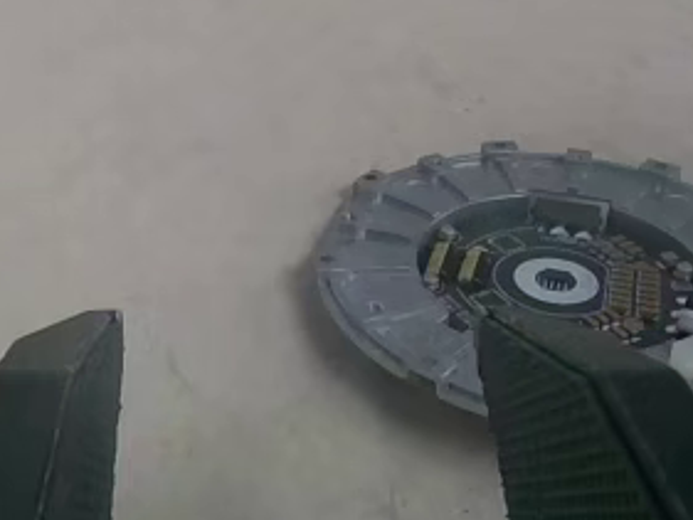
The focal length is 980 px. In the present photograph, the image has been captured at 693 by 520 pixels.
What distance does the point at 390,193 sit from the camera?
191mm

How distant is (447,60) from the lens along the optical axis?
0.811 feet

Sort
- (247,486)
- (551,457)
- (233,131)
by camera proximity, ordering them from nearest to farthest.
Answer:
(551,457) < (247,486) < (233,131)

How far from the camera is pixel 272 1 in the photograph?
0.249 m

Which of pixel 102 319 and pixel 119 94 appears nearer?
pixel 102 319

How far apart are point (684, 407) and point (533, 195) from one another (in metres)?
0.122

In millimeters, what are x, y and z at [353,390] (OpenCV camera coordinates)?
(1, 21, 162)

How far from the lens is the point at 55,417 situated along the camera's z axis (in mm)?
73

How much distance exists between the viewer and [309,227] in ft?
0.624

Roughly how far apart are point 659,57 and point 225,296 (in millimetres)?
156

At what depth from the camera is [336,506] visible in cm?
14.5

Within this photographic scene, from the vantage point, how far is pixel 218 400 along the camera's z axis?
0.154 m

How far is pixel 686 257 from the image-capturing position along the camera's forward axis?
186mm

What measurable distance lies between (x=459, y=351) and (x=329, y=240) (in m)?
0.035

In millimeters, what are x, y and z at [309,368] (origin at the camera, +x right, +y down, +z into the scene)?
(-6, 18, 163)

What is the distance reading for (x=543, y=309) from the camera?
17.3 centimetres

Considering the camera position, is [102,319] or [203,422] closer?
[102,319]

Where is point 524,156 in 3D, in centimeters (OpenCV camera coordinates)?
(3.6, -2.1, 20.8)

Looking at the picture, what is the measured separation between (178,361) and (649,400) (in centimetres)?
9.3

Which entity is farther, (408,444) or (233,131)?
(233,131)

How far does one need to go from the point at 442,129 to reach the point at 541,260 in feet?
0.175

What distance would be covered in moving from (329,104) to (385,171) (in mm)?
24

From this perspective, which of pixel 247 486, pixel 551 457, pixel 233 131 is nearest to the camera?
pixel 551 457
